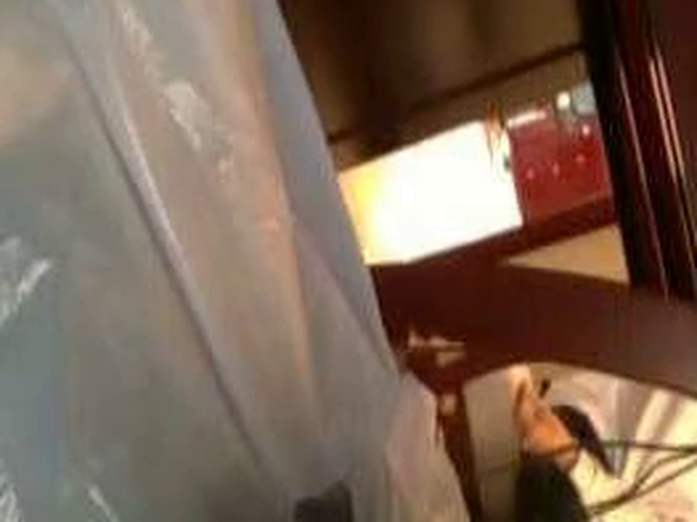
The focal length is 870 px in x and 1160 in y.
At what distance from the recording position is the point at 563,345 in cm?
47.9

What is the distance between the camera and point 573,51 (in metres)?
1.480

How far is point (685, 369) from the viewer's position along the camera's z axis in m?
0.454

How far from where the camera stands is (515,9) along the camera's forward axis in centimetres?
119.5

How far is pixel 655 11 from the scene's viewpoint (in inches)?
18.34

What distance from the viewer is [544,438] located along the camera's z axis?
1.630 metres

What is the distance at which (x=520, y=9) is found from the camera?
120.3cm
